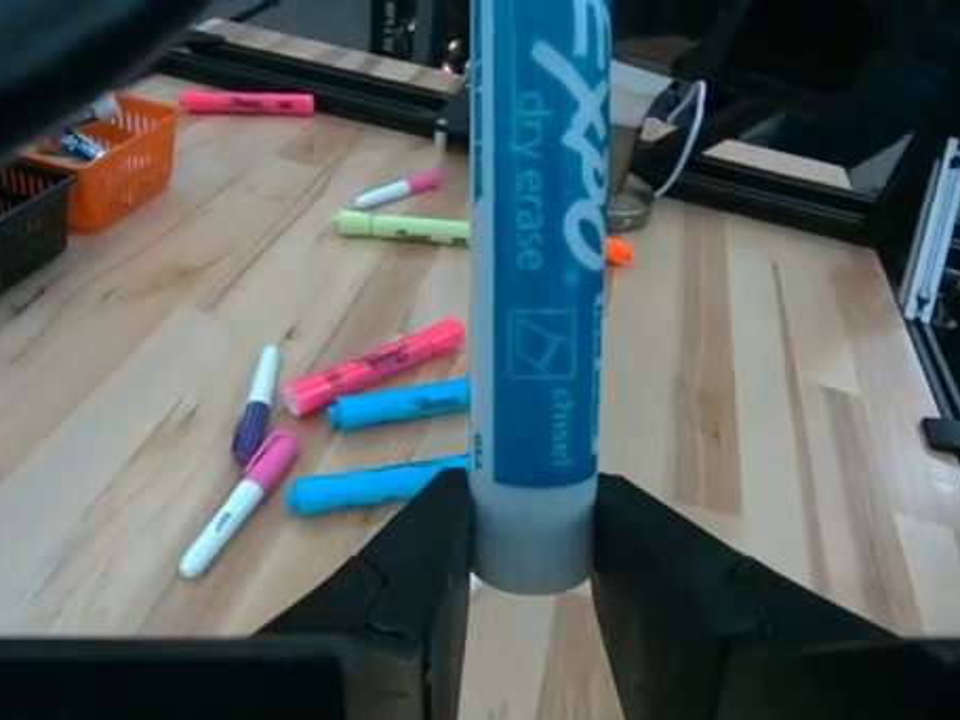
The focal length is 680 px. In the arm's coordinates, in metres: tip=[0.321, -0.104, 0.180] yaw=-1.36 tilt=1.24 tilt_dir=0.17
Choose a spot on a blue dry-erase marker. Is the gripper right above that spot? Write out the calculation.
Blue dry-erase marker: at (542, 62)
Going straight down, the gripper lands at: (533, 503)
Offset right in the image ≈ -0.010 m
Offset up in the image ≈ 0.012 m
Image right, in the arm's axes = (cos(yaw), sin(yaw)) = (cos(-1.36), sin(-1.36)) = (0.209, -0.978)
Image up, in the arm's axes = (-sin(yaw), cos(yaw)) = (0.978, 0.209)
Move = offset right * image right + offset up * image up = -0.010 * (0.209, -0.978) + 0.012 * (0.978, 0.209) = (0.010, 0.012) m
New position = tip + move = (0.321, -0.104) + (0.010, 0.012) = (0.331, -0.092) m
Distance to move = sqrt(0.010^2 + 0.012^2) = 0.016 m
Lined up (within 0.02 m)? 0.016 < 0.02, so yes
